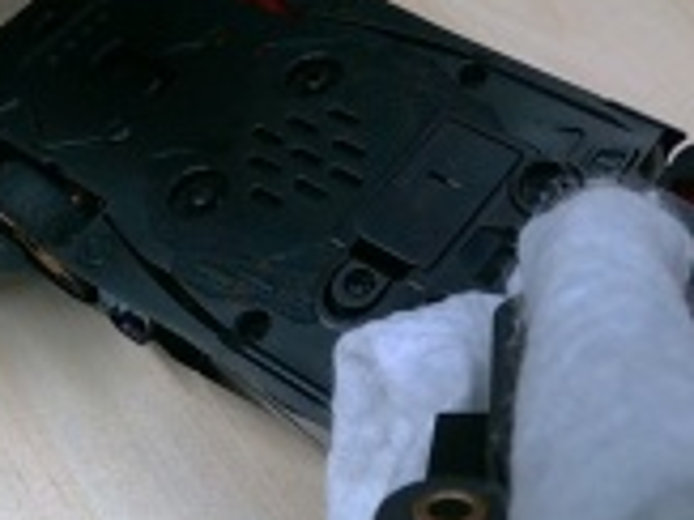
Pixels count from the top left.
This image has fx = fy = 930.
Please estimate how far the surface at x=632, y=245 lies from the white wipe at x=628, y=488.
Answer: 3.0 centimetres
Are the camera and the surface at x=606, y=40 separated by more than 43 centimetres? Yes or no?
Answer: no
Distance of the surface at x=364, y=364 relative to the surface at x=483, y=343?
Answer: 1.3 centimetres
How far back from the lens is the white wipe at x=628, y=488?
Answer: 6.5 centimetres
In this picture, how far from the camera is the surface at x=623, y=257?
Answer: 8.6 centimetres
